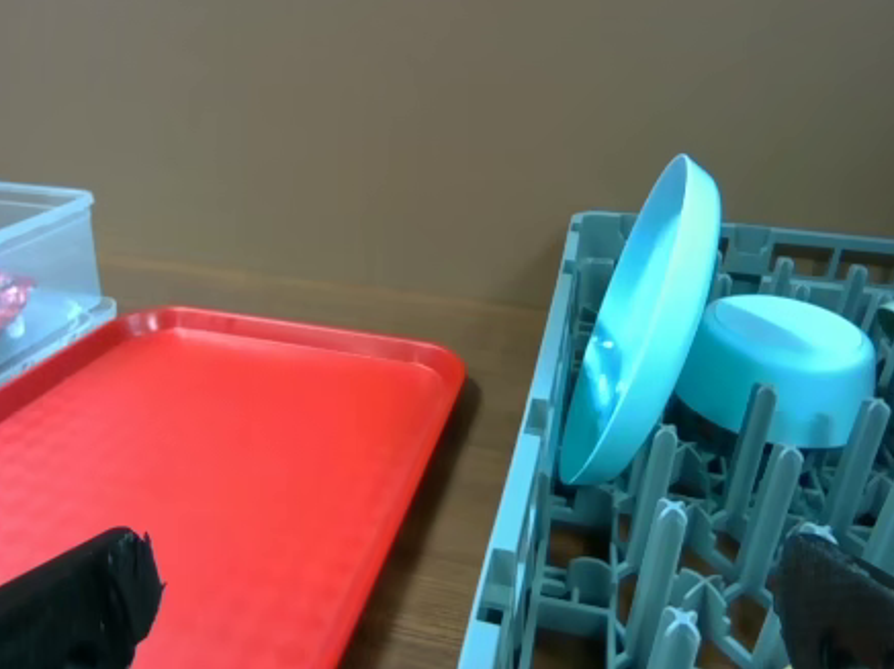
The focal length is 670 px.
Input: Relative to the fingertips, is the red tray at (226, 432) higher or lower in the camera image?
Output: Higher.
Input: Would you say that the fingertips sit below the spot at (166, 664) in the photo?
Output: No.
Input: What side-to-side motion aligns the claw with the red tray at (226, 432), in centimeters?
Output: Left: 15.6 cm.
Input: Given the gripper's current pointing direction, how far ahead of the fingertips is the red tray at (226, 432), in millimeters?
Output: 290 mm.
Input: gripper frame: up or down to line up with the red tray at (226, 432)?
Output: Down.
